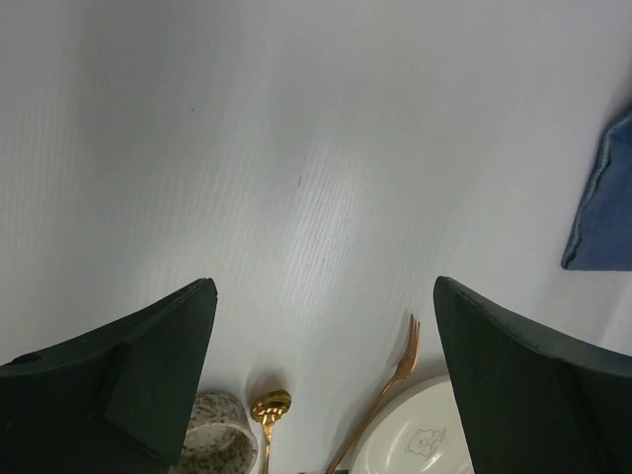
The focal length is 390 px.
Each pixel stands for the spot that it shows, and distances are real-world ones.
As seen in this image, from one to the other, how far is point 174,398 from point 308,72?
0.218 m

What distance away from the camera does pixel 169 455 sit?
106 mm

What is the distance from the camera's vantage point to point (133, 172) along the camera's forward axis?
242 millimetres

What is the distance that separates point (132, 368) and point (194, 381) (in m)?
0.042

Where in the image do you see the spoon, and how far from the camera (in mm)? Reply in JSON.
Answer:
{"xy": [269, 407], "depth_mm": 320}

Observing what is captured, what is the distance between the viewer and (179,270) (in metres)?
0.271

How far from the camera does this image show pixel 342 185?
0.290 meters

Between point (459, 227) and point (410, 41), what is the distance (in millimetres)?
157

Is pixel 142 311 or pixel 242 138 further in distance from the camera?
pixel 242 138

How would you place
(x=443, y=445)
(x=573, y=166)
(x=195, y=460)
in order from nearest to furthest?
(x=195, y=460) < (x=573, y=166) < (x=443, y=445)

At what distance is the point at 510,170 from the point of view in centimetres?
33.7

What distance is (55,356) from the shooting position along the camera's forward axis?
0.075 meters

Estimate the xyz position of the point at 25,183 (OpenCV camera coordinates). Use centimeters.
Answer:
(-17.5, -3.2, 22.5)

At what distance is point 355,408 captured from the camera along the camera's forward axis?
0.368 meters

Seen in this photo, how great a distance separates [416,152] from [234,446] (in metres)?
0.283

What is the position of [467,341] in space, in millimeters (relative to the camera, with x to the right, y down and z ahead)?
(43, 31, 114)

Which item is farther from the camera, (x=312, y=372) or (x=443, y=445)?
(x=443, y=445)

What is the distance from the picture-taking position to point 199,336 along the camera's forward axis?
0.433ft
